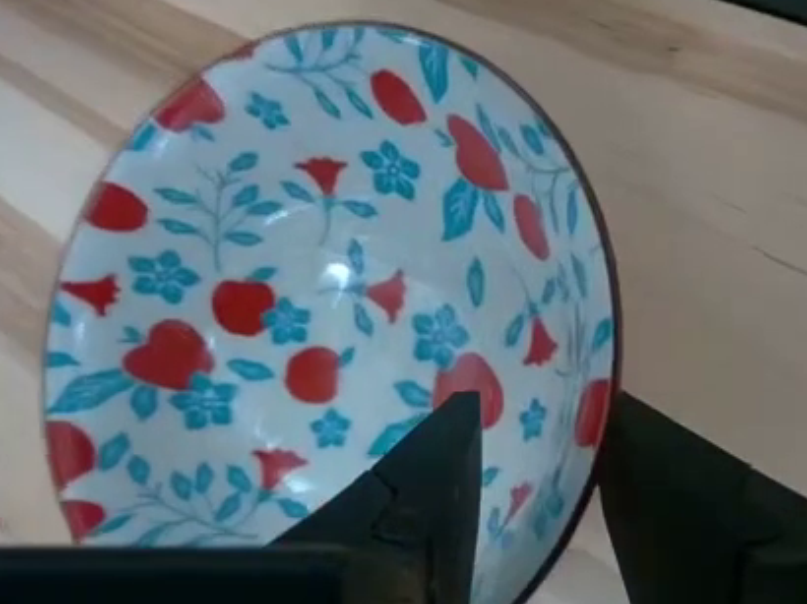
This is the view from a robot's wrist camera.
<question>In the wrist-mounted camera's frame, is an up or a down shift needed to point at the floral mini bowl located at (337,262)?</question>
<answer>Up</answer>
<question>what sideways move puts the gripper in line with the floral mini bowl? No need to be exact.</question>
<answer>Left by 0.05 metres</answer>
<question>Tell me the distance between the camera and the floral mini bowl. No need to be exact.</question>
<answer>Roughly 0.16 metres</answer>
